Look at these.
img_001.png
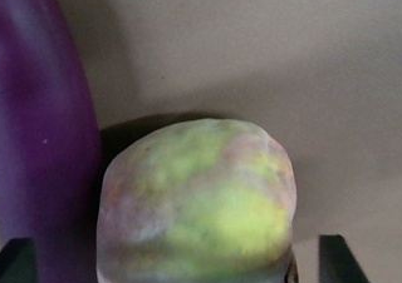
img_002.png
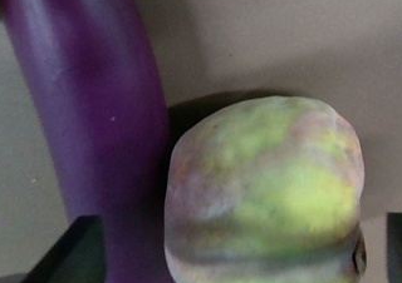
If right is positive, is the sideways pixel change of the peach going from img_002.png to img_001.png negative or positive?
Negative.
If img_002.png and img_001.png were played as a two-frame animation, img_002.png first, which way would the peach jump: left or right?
Left.
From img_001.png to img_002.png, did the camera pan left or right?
Left.
